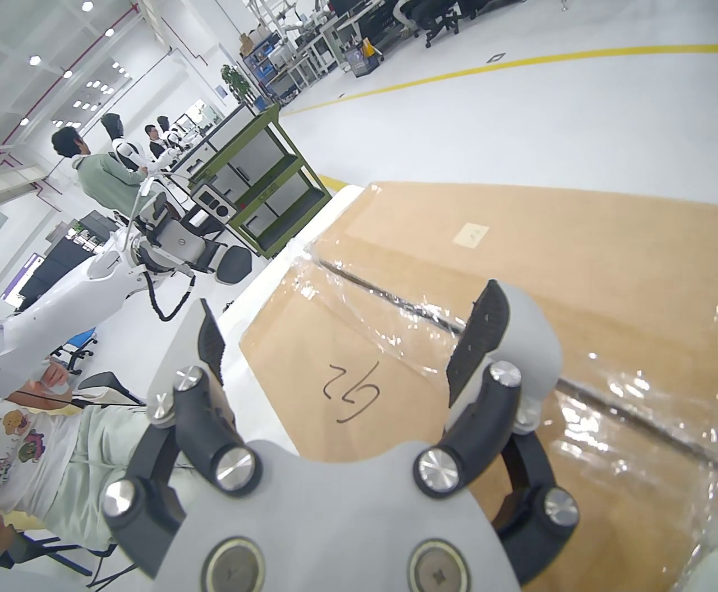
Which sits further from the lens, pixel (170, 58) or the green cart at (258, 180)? pixel (170, 58)
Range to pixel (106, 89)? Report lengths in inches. about 186.9 inches
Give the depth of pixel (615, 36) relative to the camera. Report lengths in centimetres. about 123.5 centimetres
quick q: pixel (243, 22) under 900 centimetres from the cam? yep
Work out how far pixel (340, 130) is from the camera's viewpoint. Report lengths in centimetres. about 275.8 centimetres
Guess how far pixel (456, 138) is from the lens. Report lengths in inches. about 61.5 inches
